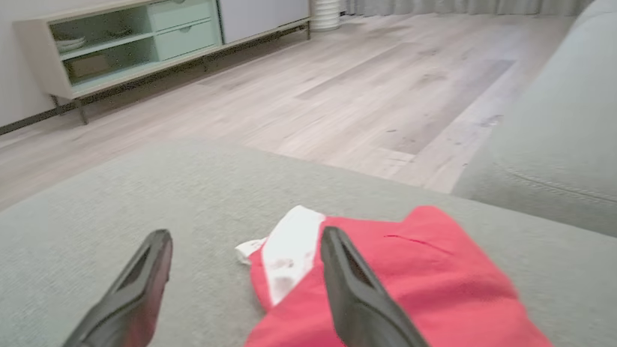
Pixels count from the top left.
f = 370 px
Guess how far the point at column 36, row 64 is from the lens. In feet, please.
5.6 ft
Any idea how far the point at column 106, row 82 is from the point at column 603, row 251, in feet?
6.5 ft
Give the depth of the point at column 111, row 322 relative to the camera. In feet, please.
0.2 ft
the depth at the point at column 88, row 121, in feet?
5.8 ft
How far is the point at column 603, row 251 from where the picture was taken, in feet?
1.0 ft
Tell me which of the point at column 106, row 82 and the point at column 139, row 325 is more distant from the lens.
the point at column 106, row 82
